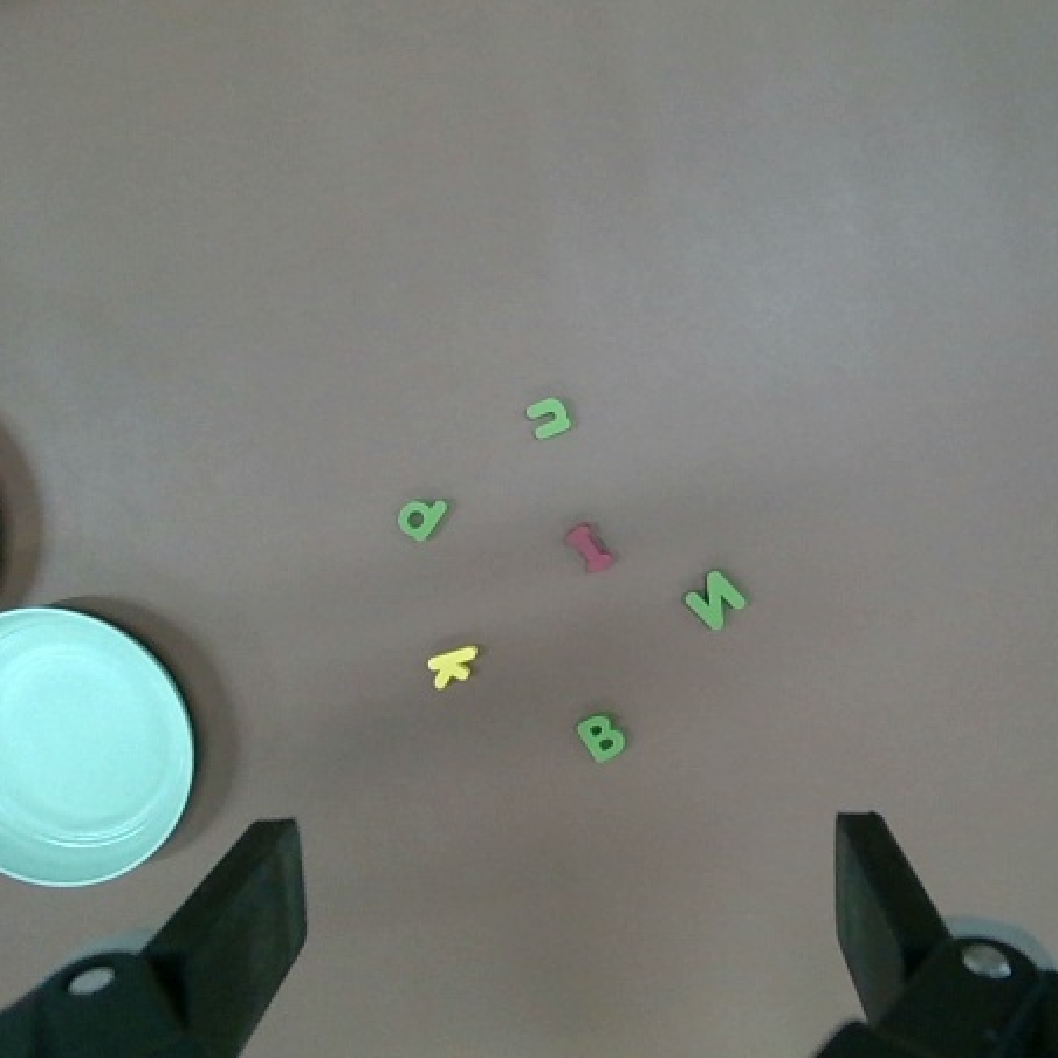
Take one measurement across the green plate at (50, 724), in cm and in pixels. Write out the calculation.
Actual span: about 19.4 cm
Edge pixels: (52, 609), (52, 883)
Span in pixels = 883 - 609 = 274 px
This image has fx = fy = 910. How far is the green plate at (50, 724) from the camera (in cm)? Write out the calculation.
Depth = focal length * actual span / span in pixels = 910 * 19.4 / 274 = 64.4 cm
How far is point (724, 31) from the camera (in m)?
0.563
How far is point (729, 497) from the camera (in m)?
0.597
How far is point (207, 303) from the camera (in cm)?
60.1
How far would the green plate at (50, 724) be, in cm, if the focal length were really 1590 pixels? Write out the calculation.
Depth = focal length * actual span / span in pixels = 1590 * 19.4 / 274 = 112.6 cm
